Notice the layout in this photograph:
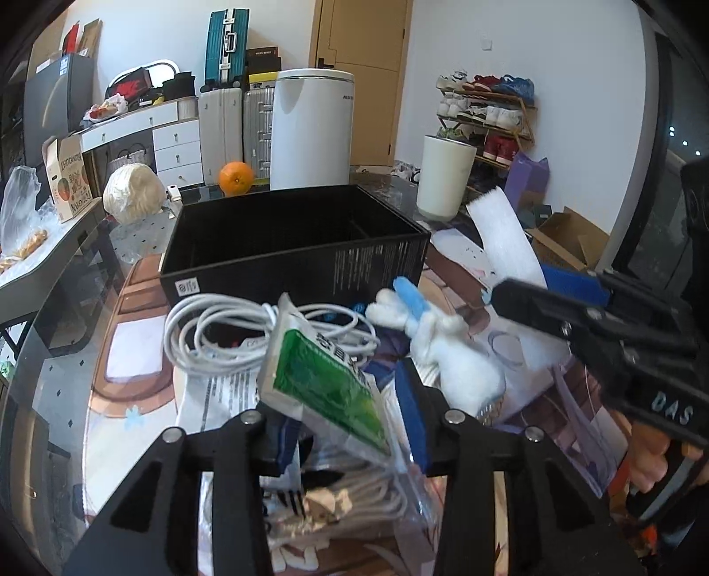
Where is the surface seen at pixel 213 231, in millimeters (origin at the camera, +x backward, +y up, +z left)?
(-224, 58, 129)

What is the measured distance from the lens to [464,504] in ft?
0.143

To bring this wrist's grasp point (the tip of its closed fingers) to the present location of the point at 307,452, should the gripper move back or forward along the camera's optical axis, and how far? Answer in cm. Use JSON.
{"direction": "back", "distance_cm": 2.3}

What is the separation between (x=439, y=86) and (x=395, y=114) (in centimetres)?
93.0

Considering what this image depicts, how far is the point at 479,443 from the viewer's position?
0.063 metres

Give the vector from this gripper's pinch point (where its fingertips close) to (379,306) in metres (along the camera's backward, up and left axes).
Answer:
(-0.048, 0.027, -0.018)

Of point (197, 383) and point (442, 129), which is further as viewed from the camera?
point (442, 129)

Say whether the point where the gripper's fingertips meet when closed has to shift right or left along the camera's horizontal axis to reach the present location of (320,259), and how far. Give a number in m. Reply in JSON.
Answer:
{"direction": "left", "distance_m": 0.019}

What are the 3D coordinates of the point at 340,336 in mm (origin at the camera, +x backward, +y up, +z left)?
(-158, -24, 7)

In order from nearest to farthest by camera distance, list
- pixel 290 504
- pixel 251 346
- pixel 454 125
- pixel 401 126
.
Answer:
pixel 290 504 < pixel 251 346 < pixel 454 125 < pixel 401 126

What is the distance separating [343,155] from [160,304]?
1.201 feet

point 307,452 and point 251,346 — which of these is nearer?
point 307,452

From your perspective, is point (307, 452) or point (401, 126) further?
point (401, 126)

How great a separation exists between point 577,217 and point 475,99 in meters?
0.975

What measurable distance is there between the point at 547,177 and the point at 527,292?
166.5 centimetres

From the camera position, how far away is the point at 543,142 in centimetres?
113.6

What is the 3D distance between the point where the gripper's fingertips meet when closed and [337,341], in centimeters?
2.8

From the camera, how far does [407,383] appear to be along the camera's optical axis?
9.9cm

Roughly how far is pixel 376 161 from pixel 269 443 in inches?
112.77

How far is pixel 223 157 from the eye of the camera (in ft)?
5.080

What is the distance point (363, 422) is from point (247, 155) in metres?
1.964

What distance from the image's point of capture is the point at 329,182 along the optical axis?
433 mm

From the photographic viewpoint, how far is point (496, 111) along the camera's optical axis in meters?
1.122

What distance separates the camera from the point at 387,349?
0.195m

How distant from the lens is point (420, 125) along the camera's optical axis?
207.2 centimetres

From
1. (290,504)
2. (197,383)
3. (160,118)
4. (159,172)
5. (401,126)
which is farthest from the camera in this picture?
(401,126)

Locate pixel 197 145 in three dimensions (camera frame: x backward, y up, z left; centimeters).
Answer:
(-142.3, 100.7, 105.2)
